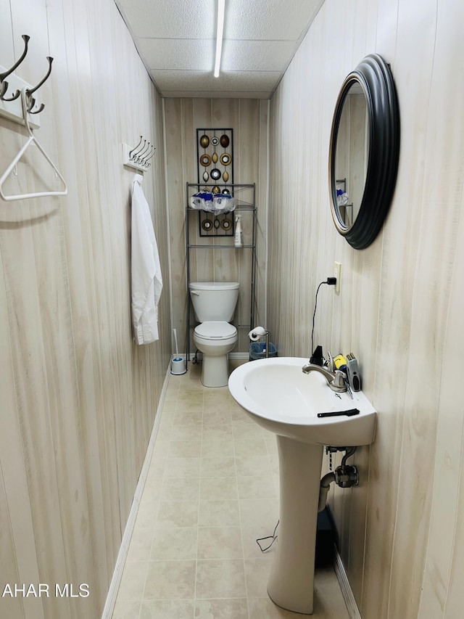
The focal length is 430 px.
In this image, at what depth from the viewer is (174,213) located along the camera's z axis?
3885 millimetres

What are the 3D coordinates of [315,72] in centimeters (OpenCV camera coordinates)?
(41, -116, 210)

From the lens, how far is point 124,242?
2.02 m

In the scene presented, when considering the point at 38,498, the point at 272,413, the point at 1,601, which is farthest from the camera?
the point at 272,413

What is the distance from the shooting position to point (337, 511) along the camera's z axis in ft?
6.08

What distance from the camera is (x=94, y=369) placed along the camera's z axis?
1.49m

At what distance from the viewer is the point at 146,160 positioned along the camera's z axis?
2.67 meters

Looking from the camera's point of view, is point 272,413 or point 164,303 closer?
point 272,413

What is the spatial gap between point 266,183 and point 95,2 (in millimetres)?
2389

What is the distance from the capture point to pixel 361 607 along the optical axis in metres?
1.53

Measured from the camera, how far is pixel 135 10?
205cm

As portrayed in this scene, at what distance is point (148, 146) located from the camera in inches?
109

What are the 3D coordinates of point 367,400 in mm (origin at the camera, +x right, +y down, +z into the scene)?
(463, 310, 1460)

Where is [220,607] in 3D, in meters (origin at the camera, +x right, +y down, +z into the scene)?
(-0.05, 1.16, 1.66)

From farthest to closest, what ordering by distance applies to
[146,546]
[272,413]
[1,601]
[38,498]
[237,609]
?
1. [146,546]
2. [237,609]
3. [272,413]
4. [38,498]
5. [1,601]

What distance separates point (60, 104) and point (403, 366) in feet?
3.97

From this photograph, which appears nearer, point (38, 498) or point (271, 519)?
point (38, 498)

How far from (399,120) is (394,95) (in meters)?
0.08

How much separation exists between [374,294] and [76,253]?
0.95 meters

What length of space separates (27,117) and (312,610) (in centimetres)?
190

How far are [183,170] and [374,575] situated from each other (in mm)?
3342

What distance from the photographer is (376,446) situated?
1392mm

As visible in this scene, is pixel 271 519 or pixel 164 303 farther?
pixel 164 303
